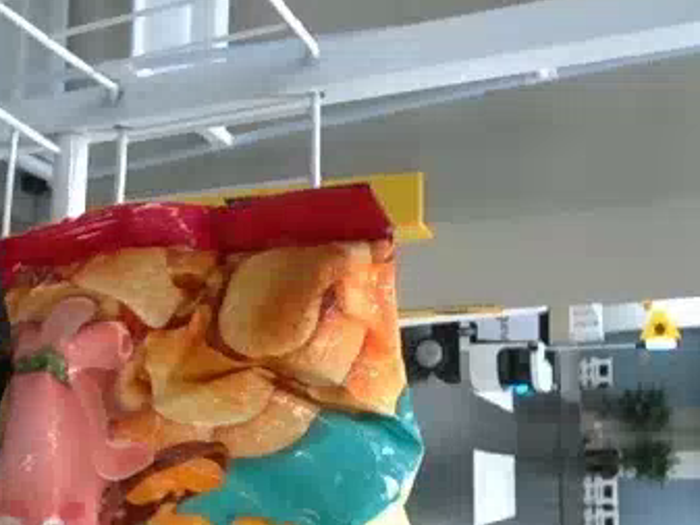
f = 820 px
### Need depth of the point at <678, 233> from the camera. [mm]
approx. 1416 millimeters

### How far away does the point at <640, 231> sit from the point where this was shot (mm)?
approx. 1399 millimeters

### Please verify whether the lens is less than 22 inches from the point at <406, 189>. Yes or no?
no

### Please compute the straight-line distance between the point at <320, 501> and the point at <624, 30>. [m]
approx. 0.165 meters

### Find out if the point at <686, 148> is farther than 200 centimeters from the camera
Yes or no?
no

